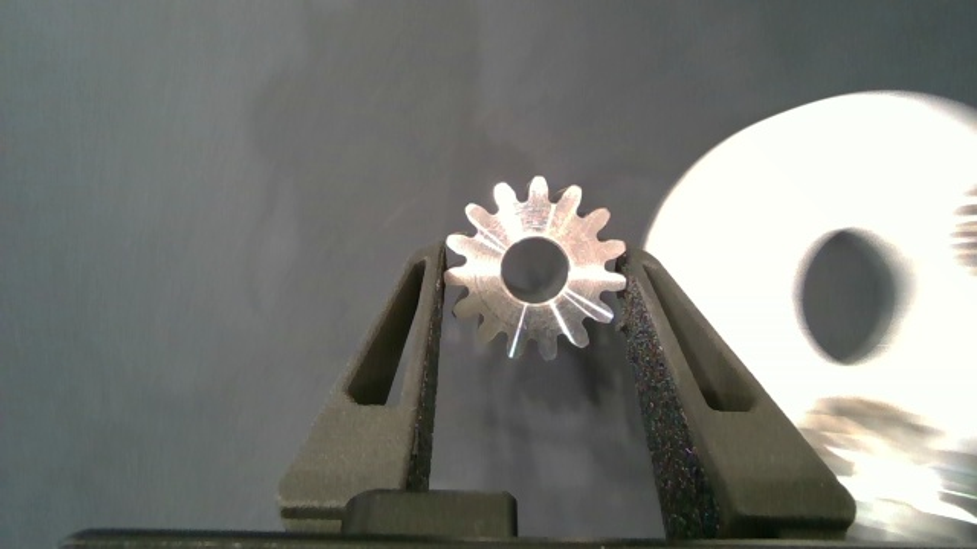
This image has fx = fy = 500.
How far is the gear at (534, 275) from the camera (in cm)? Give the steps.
Physical size ≈ 3.7 cm
Endpoints: (532, 338), (539, 177)
Size in the image = √((539 − 532)² + (338 − 177)²) = 161 px
Depth = focal length × physical size ÷ size in the image = 500 × 3.7 ÷ 161 = 11.5 cm
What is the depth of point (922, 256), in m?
0.172
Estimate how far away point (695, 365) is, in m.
0.095
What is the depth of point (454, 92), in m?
0.182
